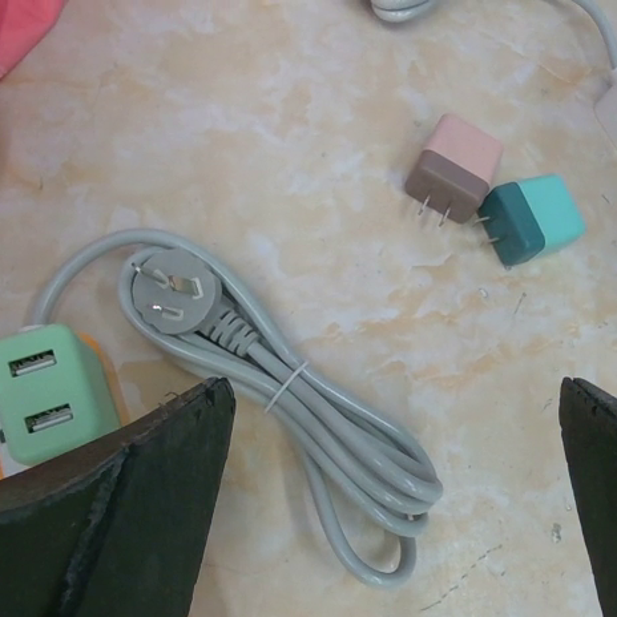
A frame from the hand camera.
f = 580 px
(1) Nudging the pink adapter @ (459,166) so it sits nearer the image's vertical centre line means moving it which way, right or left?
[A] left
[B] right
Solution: A
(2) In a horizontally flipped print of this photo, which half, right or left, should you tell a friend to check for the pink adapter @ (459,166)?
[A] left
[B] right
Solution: A
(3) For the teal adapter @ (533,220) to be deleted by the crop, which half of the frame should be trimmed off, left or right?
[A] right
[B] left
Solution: A
